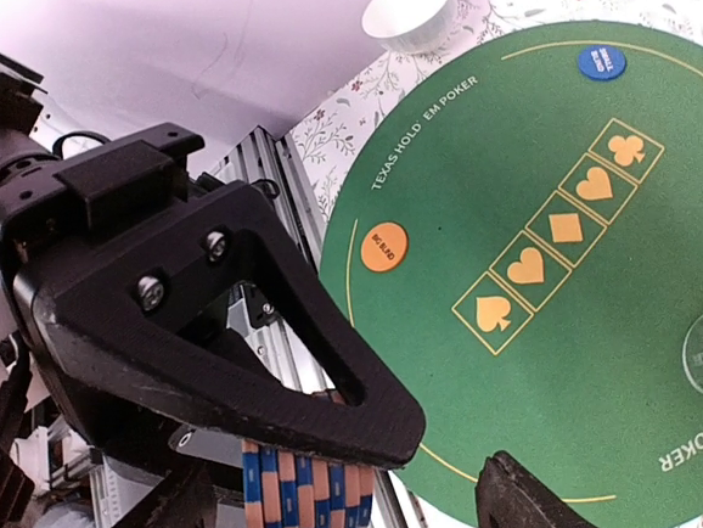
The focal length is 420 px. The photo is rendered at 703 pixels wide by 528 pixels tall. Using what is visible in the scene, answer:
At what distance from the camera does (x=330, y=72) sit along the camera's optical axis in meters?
0.57

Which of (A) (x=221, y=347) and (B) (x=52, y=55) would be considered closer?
(A) (x=221, y=347)

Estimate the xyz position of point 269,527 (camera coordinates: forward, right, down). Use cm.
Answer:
(7.1, -1.6, 5.3)

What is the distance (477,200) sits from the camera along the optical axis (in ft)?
1.16

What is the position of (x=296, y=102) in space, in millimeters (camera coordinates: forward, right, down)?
(593, -83, -244)

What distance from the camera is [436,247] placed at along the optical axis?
361 mm

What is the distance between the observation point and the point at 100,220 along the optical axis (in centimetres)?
7.8

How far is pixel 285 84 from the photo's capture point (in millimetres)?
564

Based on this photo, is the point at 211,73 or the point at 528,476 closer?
the point at 528,476

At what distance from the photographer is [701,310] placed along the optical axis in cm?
21.8

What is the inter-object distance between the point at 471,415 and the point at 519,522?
235 millimetres

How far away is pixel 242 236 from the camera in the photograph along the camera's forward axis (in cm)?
9.8

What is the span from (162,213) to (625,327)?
11.54 inches

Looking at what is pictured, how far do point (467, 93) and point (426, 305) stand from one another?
227 mm

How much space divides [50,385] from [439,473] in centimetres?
28.3

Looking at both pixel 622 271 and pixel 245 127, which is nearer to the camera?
pixel 622 271

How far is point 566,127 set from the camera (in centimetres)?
32.4

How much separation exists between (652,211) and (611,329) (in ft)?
0.32

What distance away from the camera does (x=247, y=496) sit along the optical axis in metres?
0.07

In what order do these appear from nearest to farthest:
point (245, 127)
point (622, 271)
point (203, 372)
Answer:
1. point (203, 372)
2. point (622, 271)
3. point (245, 127)

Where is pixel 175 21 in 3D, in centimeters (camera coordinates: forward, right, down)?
(43.6, -22.3, -31.2)

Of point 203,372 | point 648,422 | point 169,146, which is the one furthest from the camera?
point 648,422

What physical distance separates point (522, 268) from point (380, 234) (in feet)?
0.47
